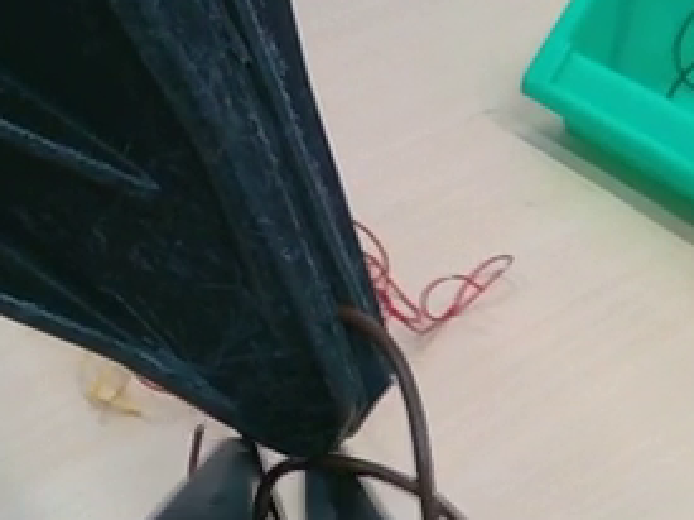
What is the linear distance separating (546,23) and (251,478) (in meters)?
0.515

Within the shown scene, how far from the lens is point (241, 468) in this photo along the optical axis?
0.419 ft

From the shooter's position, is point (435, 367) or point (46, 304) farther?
point (435, 367)

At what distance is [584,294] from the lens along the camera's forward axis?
410mm

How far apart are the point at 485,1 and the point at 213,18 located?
1.766 feet

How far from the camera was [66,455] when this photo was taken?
0.340 meters

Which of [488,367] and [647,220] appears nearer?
[488,367]

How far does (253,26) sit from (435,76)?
1.455ft

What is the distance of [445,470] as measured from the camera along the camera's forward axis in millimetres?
338

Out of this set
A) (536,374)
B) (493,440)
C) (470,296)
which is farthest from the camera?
(470,296)

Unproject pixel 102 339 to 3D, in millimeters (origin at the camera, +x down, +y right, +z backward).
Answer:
(10, -30, -122)

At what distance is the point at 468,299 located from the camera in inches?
15.92

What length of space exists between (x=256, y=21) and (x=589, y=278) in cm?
32.5

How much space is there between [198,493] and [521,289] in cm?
31.1

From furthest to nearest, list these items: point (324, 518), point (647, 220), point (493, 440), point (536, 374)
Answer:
point (647, 220) > point (536, 374) > point (493, 440) > point (324, 518)

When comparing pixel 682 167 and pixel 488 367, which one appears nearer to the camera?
pixel 488 367

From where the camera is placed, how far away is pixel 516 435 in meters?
0.351

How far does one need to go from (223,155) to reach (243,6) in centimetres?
1.8

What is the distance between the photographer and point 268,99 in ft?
0.377

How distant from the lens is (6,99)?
112mm

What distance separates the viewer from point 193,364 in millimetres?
122

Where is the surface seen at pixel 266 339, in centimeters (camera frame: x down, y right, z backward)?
(0.9, -1.0, -11.7)

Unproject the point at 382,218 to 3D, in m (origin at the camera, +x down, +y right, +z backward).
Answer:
(-0.018, 0.015, -0.448)
